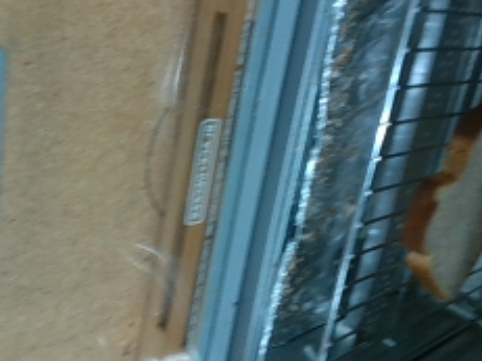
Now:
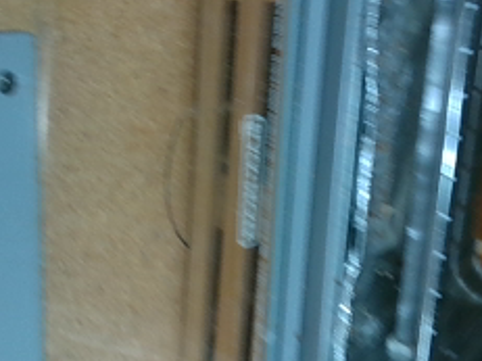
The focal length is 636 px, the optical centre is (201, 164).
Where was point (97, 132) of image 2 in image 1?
[84, 113]
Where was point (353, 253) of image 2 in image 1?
[291, 243]
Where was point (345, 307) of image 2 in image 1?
[277, 287]
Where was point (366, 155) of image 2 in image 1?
[311, 165]
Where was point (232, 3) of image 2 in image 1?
[222, 15]
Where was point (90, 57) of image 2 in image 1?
[84, 51]
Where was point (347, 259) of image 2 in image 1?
[285, 248]
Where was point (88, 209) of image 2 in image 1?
[70, 175]
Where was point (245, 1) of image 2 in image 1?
[232, 15]
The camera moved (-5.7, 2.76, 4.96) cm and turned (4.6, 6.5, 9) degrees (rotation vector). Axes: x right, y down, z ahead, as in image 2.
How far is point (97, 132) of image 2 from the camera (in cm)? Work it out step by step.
Same point in image 1: (84, 113)
Lens distortion: small
With the camera's turn undone = (84, 113) rotated by (-4.6, -6.5, -9) degrees = (5, 188)
Shift in x = 5 − 97 = -92 px
Pixels from centre = 5 − 201 = -196 px
Depth = (focal length × move right − pixels from centre × move ahead) / shift = (636 × (-5.7) − (-196) × 4.96) / (-92) = (-3625.2 − (-972.16)) / (-92) = -2653.04 / (-92) = 28.8 cm
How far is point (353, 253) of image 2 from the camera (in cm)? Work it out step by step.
Same point in image 1: (291, 243)
Lens distortion: small
With the camera's turn undone = (291, 243) rotated by (-4.6, -6.5, -9) degrees = (234, 285)
Shift in x = 234 − 353 = -119 px
Pixels from centre = 234 − 201 = 33 px
Depth = (focal length × move right − pixels from centre × move ahead) / shift = (636 × (-5.7) − 33 × 4.96) / (-119) = (-3625.2 − 163.68) / (-119) = -3788.88 / (-119) = 31.8 cm
